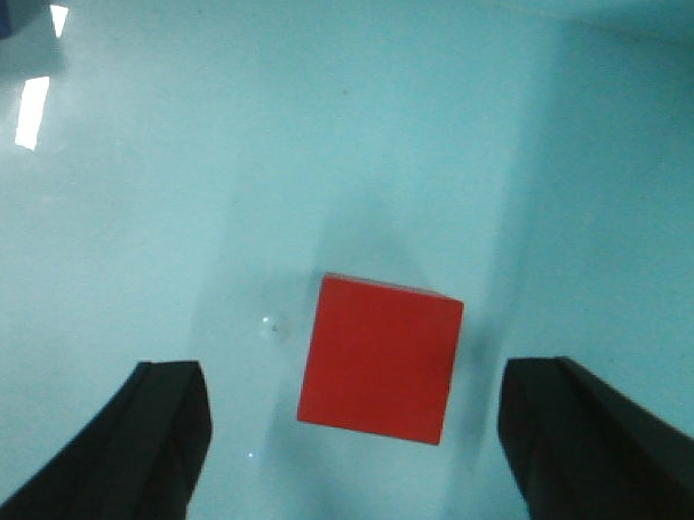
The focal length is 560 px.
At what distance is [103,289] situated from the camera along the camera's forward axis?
175mm

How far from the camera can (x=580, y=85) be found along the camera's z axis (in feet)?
0.599

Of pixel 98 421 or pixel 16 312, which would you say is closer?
pixel 98 421

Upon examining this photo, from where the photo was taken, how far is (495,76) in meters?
0.181

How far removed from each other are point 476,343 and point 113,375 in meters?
0.113

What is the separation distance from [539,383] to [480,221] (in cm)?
8.3

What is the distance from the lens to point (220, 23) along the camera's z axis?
17.6cm

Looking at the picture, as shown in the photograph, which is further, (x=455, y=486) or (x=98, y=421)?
(x=455, y=486)

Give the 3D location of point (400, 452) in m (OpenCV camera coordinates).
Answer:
(0.017, 0.060, 0.179)

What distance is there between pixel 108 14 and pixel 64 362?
10.8cm

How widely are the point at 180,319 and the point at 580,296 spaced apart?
0.127 meters

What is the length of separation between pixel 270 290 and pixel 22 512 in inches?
4.29

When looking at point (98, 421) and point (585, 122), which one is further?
point (585, 122)

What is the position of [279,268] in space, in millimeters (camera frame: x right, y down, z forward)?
(-21, 2, 178)

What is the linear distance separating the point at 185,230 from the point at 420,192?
7.5 cm

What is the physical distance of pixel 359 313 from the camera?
137 mm

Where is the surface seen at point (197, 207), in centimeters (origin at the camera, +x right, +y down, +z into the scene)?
(-4.7, -1.7, 17.6)

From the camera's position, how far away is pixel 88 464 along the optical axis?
8.3 cm

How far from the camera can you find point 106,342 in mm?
175

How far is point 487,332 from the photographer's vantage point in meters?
0.181

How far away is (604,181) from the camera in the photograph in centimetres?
18.3
